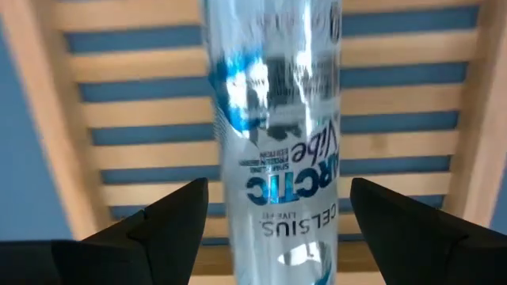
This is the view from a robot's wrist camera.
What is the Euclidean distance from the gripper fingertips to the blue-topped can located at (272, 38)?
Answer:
60 millimetres.
